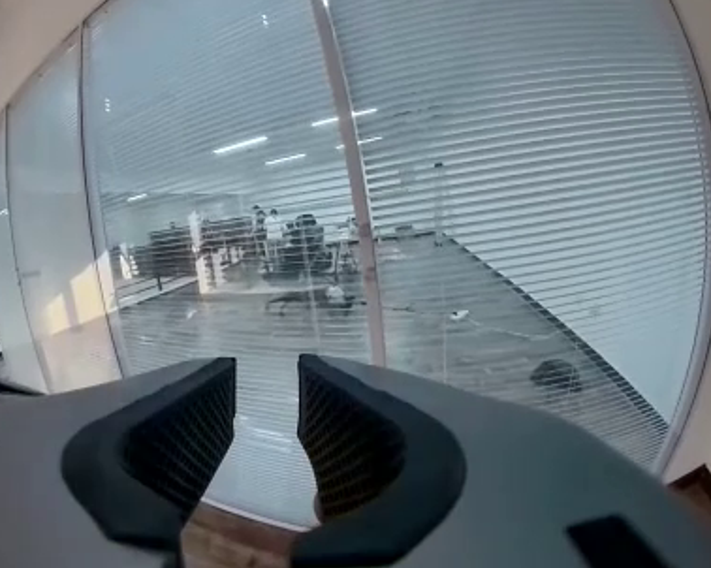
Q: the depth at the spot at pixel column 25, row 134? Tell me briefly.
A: 29.3 inches from the camera.
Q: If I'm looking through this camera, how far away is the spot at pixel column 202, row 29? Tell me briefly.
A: It's roughly 22.4 inches from the lens.
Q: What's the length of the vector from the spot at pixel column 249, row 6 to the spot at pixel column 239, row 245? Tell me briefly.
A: roughly 29.1 inches
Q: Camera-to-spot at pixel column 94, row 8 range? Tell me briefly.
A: It's roughly 20.4 inches from the lens.
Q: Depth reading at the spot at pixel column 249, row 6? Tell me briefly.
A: That's 21.4 inches.
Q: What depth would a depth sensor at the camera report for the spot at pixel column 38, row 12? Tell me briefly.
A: 16.6 inches or so.
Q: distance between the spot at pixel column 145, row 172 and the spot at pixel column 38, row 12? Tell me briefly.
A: 55.6 inches
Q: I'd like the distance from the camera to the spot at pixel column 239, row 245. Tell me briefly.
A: Depth: 29.9 inches.
